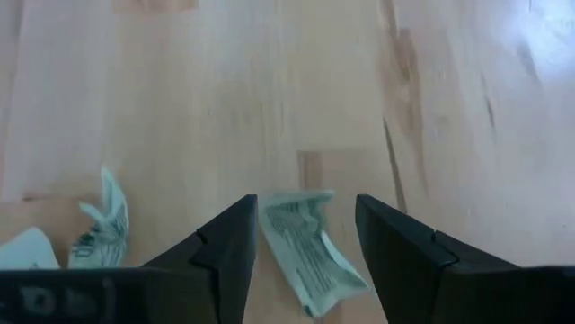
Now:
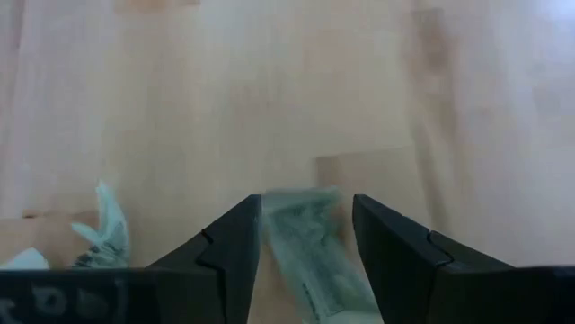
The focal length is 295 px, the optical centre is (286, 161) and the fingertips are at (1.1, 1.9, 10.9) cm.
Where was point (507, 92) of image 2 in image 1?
[464, 104]
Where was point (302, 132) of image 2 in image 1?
[291, 132]
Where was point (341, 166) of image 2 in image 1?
[323, 160]
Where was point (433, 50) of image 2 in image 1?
[404, 64]
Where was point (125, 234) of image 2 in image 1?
[126, 217]
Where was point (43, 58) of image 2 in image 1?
[43, 52]
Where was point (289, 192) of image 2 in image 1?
[283, 188]
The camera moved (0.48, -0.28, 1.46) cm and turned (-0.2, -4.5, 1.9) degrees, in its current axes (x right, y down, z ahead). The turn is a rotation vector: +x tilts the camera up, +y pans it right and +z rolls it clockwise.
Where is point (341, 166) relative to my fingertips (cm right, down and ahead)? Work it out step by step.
In image 1: (323, 160)
Lens distortion: small
With the camera's turn undone = (323, 160) rotated by (0.2, 4.5, -1.9) degrees = (347, 157)
Shift in y = 157 - 166 = -9 px, too small to triangulate
Estimated depth ≈ 11.8 cm
Right of the camera = (x - centre x) * depth / focal length = (341 - 286) * 11.8 / 295 = 2.2 cm
Down from the camera = (y - centre y) * depth / focal length = (166 - 161) * 11.8 / 295 = 0.2 cm
Offset = (right, down, depth) - fingertips = (2.2, 0.2, 11.8) - (1.1, 1.9, 10.9) = (1.1, -1.7, 0.9) cm
Would the fingertips close on that exact spot? maybe
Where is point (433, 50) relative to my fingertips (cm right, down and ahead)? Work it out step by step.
In image 1: (404, 64)
Lens distortion: small
With the camera's turn undone = (404, 64) rotated by (0.2, 4.5, -1.9) degrees = (428, 55)
Shift in x = 428 - 433 = -5 px, too small to triangulate
Estimated depth ≈ 12.8 cm
Right of the camera = (x - centre x) * depth / focal length = (433 - 286) * 12.8 / 295 = 6.4 cm
Down from the camera = (y - centre y) * depth / focal length = (50 - 161) * 12.8 / 295 = -4.8 cm
Offset = (right, down, depth) - fingertips = (6.4, -4.8, 12.8) - (1.1, 1.9, 10.9) = (5.3, -6.7, 1.9) cm
Would the fingertips close on that exact spot? no
